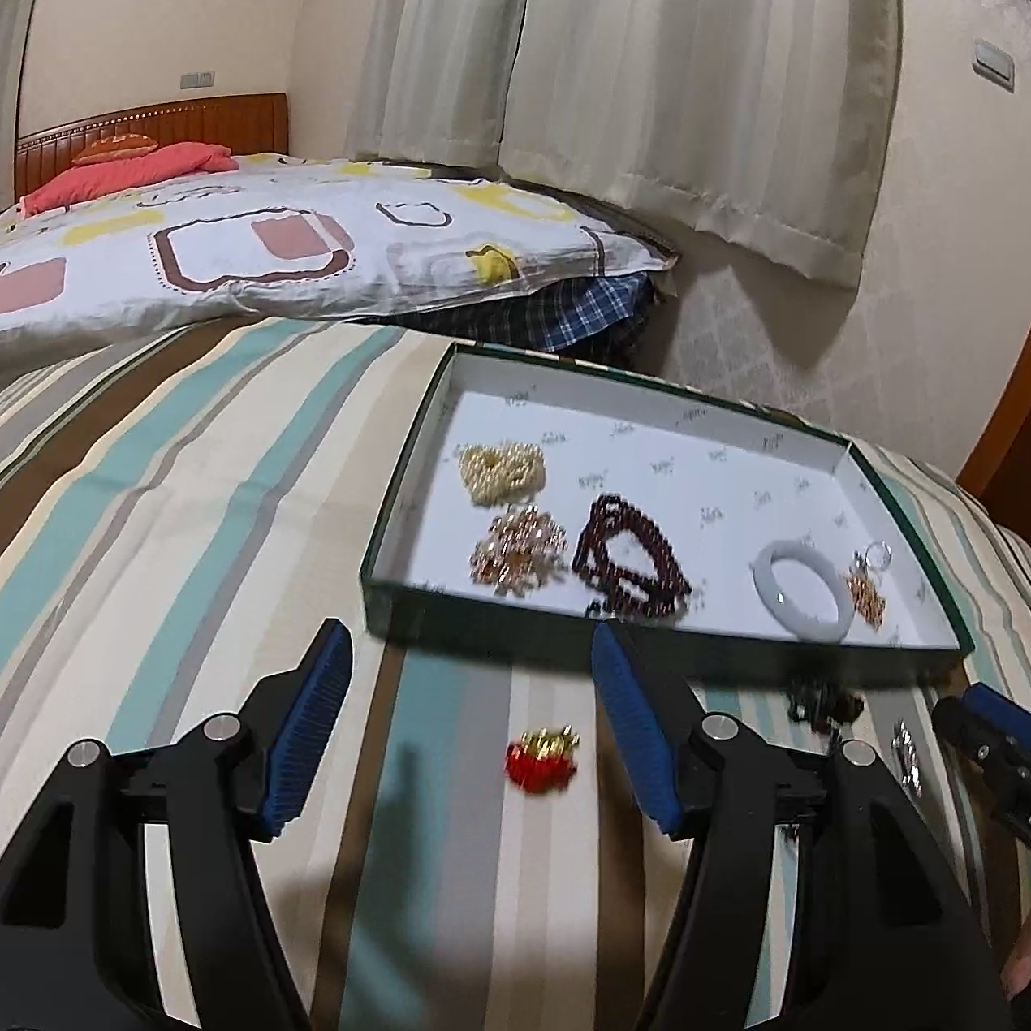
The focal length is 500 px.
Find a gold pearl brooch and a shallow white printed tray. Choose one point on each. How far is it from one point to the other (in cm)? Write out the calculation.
Gold pearl brooch: at (502, 474), depth ≈ 25.7 cm
Shallow white printed tray: at (727, 481), depth ≈ 31.1 cm
Offset in the image plane ≈ 15.8 cm
Depth offset = 31.1 - 25.7 = 5.4 cm
Total distance = √(offset in the image plane² + depth offset²) = √(15.8² + 5.4²) = 16.7 cm
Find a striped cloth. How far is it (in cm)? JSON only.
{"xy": [141, 532], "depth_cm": 20.6}
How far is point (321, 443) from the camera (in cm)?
27.9
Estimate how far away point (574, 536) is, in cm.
24.9
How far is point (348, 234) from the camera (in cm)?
61.6
